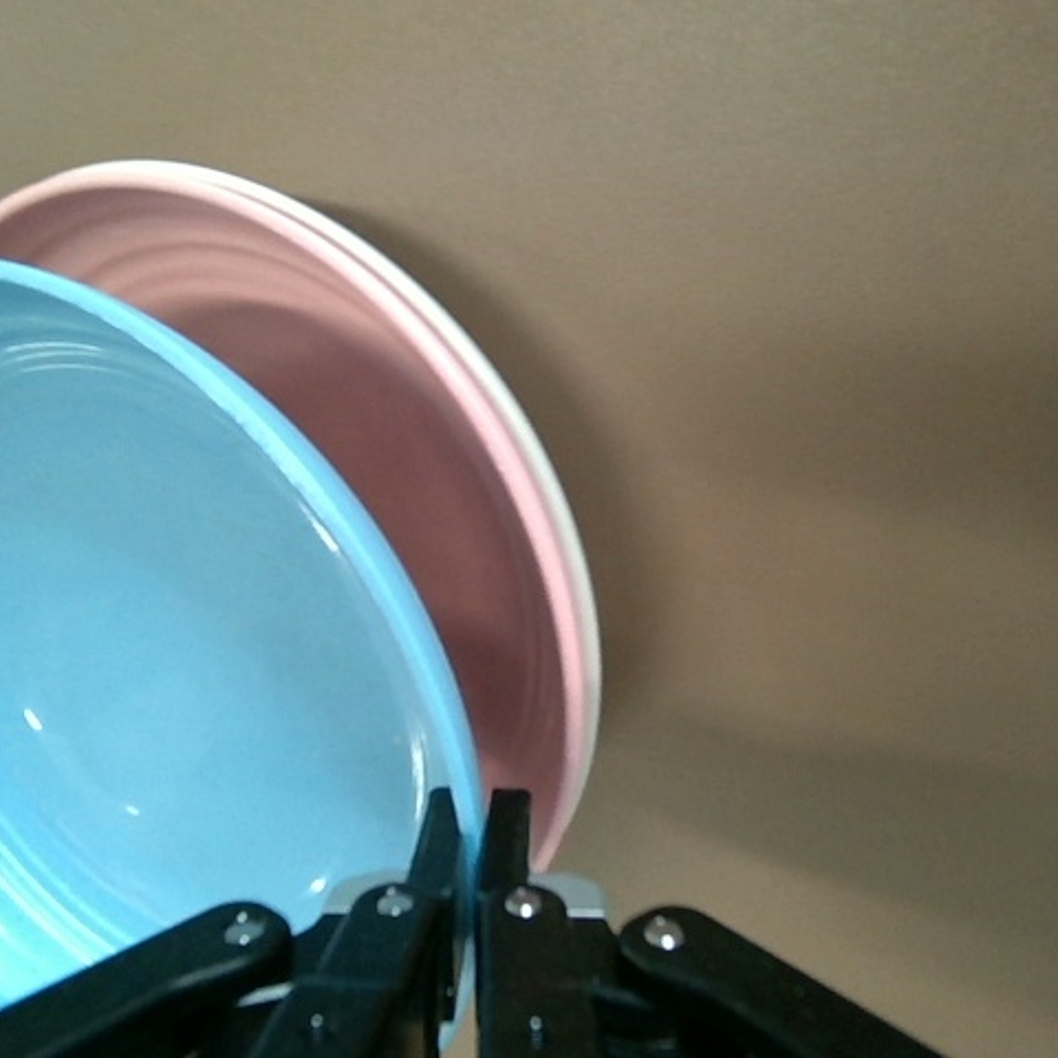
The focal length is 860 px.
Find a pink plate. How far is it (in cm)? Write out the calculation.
Position in the image: (428, 488)
Opposite edges: (85, 166), (600, 701)
Size in pixels = √((600 − 85)² + (701 − 166)²) = 743 px
True size ≈ 15.2 cm
Distance from the camera = focal length × true size / size in pixels = 860 × 15.2 / 743 = 17.6 cm
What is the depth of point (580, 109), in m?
0.155
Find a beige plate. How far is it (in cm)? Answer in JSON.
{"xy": [578, 578], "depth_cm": 17.1}
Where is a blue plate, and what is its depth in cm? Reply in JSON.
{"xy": [120, 664], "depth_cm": 19.7}
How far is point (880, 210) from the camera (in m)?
0.143
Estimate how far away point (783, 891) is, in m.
0.201
